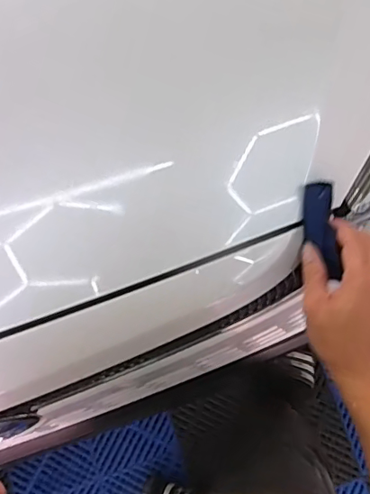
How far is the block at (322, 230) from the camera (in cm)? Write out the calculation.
Opposite edges: (316, 181), (329, 279)
Physical size ~ 9.0 cm
Size in pixels = sqrt((329 - 316)**2 + (279 - 181)**2) = 99 px
Focal length ~ 520 px
Distance = focal length * physical size / size in pixels = 520 * 9.0 / 99 = 47.3 cm
